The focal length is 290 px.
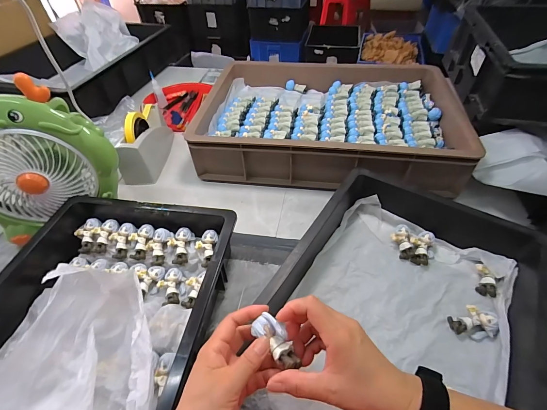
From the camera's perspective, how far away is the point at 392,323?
41.4cm

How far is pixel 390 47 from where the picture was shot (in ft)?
5.926

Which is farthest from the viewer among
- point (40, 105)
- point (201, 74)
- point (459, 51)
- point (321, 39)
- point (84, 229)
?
point (321, 39)

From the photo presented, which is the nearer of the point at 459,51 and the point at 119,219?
the point at 119,219

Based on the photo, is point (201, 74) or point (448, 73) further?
point (201, 74)

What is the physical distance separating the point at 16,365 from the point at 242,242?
33.4 cm

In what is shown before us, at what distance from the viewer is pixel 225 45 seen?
207.4 centimetres

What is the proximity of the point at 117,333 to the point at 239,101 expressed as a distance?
57.8cm

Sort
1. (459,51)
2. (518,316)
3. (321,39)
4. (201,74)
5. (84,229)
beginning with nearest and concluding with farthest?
(518,316) → (84,229) → (459,51) → (201,74) → (321,39)

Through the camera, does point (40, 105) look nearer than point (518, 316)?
No

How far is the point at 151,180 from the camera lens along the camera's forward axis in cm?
64.9

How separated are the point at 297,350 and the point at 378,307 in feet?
0.619

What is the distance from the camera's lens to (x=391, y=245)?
1.664 feet

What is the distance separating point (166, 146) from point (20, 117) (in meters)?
0.331

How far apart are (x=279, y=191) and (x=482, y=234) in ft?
1.215

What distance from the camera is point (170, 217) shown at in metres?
0.514

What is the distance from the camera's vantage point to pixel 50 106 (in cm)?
42.1

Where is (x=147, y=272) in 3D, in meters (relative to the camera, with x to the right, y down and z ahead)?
(-0.200, 0.107, 0.458)

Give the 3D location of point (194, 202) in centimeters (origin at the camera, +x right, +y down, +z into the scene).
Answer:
(-16.8, -0.6, 61.4)

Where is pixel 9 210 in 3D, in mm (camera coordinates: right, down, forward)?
(-444, 9, 483)

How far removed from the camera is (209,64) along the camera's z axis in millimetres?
1471

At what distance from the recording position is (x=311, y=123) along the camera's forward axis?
661 mm

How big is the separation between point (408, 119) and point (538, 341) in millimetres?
483
